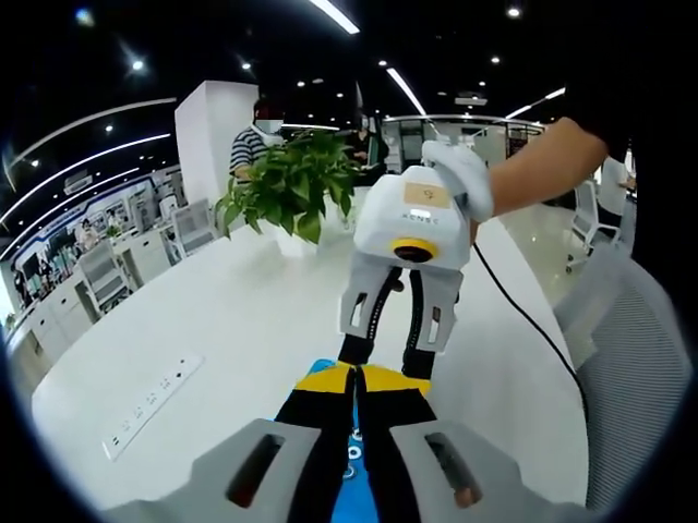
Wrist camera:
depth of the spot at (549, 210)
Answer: 340.8 cm
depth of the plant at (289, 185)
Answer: 46.7 cm
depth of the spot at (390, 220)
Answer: 11.8 cm
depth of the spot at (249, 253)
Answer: 73.6 cm
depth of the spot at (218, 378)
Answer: 27.5 cm
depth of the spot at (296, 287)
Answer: 50.1 cm
